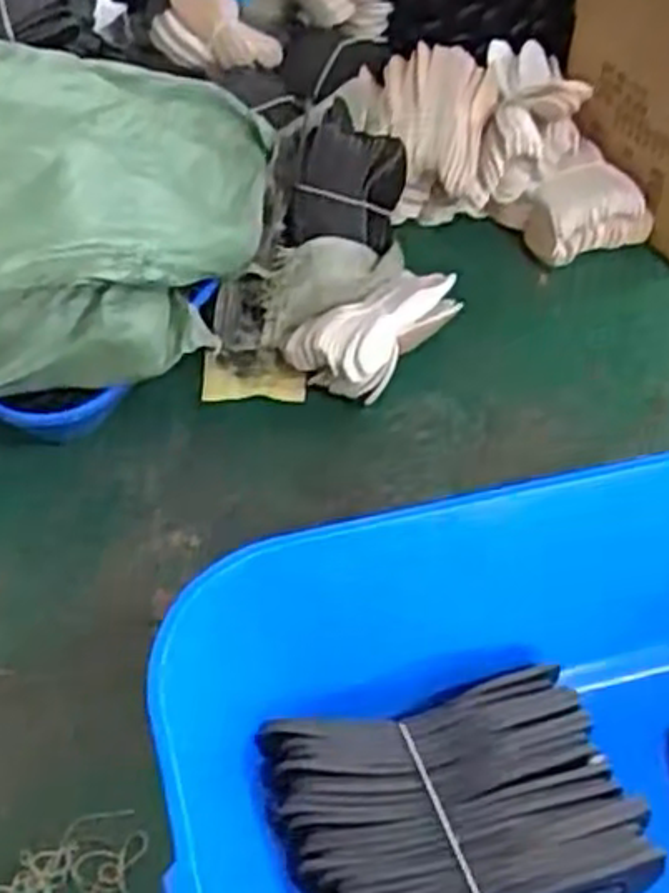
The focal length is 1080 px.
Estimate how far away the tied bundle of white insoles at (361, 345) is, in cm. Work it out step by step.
Edges: (452, 273), (335, 396)
Actual size ≈ 27.3 cm
Apparent size = √((452 - 335)² + (396 - 273)²) = 170 px
Distance from the camera = focal length × actual size / apparent size = 1080 × 27.3 / 170 = 173.4 cm
